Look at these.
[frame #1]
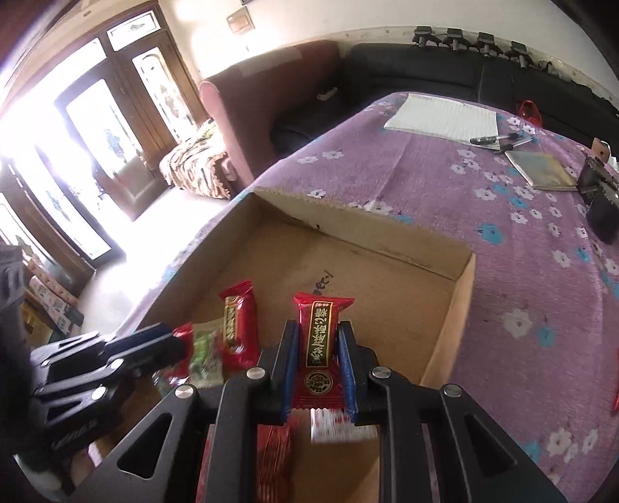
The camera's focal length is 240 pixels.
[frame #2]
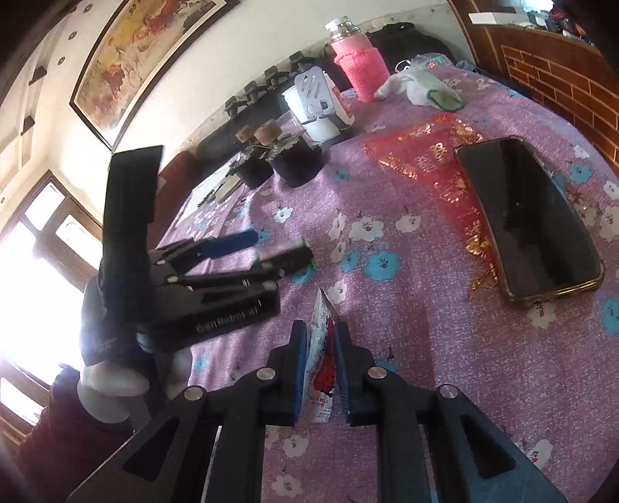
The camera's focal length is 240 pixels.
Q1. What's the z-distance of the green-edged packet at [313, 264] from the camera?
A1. About 19.5 cm.

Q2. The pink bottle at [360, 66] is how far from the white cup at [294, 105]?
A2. I get 14.4 cm.

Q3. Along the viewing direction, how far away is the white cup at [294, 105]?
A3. Looks like 31.3 cm.

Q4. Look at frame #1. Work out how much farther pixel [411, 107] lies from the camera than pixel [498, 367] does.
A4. Depth difference is 23.5 cm.

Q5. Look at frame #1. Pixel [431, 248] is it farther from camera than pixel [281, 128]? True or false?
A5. false

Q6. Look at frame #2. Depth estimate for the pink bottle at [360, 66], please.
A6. It's roughly 29.9 cm from the lens.

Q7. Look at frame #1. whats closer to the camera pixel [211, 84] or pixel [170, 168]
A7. It looks like pixel [211, 84] is nearer.

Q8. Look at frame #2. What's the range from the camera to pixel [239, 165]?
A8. About 36.1 cm from the camera.

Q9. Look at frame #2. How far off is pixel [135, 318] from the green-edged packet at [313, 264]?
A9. Just about 13.9 cm.

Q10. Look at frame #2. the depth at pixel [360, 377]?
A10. I'd say 8.0 cm.

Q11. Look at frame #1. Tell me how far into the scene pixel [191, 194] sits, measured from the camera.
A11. Estimated at 200.5 cm.

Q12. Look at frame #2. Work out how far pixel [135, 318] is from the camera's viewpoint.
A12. I'd estimate 8.6 cm.

